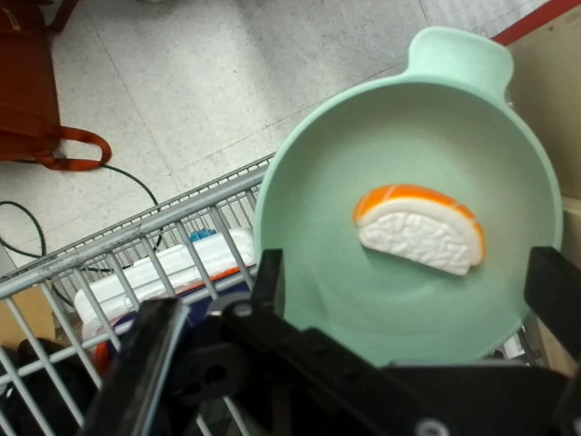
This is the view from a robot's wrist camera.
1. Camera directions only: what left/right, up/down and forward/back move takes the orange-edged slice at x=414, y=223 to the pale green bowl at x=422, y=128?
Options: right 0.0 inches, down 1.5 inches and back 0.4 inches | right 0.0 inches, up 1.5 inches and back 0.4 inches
right 0.0 inches, up 1.5 inches and back 0.4 inches
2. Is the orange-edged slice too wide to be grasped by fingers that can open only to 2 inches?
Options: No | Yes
No
